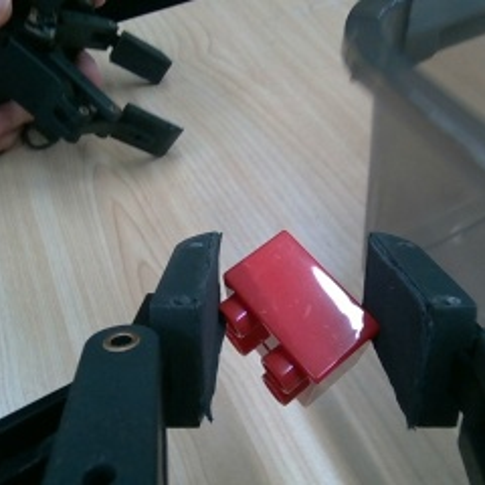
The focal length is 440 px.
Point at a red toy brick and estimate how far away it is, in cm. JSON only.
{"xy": [296, 318], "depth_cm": 9.4}
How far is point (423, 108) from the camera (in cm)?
10.7
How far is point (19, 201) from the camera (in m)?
0.273
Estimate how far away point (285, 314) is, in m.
0.095
